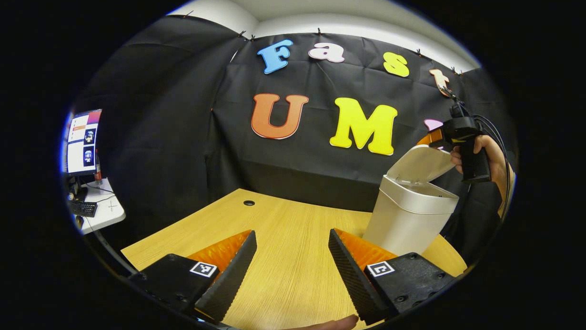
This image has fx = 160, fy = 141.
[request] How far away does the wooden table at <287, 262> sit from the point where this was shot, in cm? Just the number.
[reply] 32.4
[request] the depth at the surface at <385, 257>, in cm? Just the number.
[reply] 7.5
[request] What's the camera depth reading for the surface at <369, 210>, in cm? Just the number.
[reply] 69.8
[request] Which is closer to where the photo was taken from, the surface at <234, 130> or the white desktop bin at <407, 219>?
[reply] white desktop bin at <407, 219>
